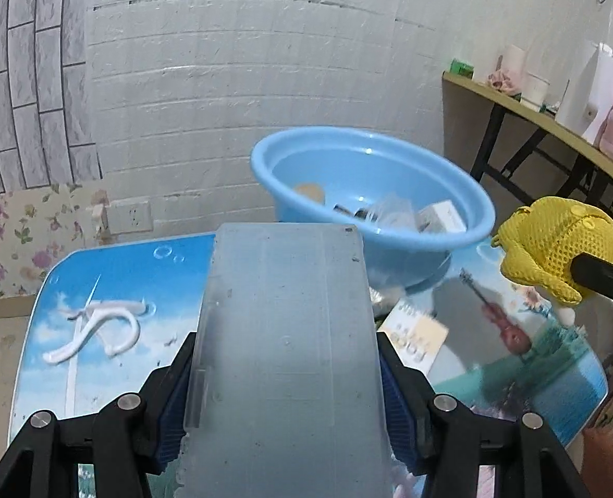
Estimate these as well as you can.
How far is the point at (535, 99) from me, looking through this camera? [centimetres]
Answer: 53.6 centimetres
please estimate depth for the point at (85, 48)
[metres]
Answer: 0.434 metres
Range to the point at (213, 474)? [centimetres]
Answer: 6.6 centimetres
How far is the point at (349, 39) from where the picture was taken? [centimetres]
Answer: 62.8 centimetres
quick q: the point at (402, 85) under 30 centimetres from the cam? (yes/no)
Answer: no
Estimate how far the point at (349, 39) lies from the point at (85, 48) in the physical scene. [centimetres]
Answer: 58.3 centimetres
